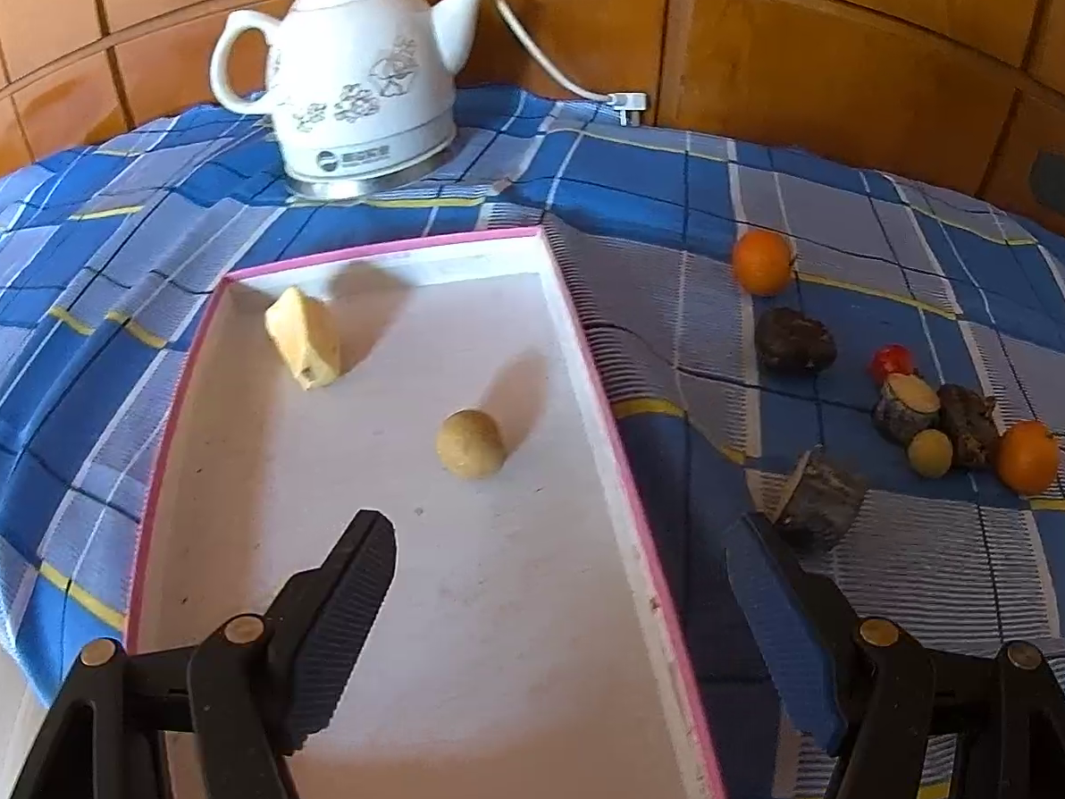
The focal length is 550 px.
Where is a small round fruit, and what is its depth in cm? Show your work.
Position in the image: (466, 442)
Edge pixels: (458, 411), (479, 478)
Size in pixels = sqrt((479 - 458)^2 + (478 - 411)^2) = 70 px
Real size ≈ 2.7 cm
Depth = focal length * real size / size in pixels = 550 * 2.7 / 70 = 21.2 cm
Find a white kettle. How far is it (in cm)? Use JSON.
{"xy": [363, 63], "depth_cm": 31.8}
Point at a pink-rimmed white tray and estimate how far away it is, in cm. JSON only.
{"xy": [516, 745], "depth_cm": 14.8}
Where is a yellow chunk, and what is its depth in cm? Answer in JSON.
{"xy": [303, 333], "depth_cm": 22.7}
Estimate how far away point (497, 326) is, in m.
0.279
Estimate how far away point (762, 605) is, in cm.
9.1
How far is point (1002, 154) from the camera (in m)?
0.426
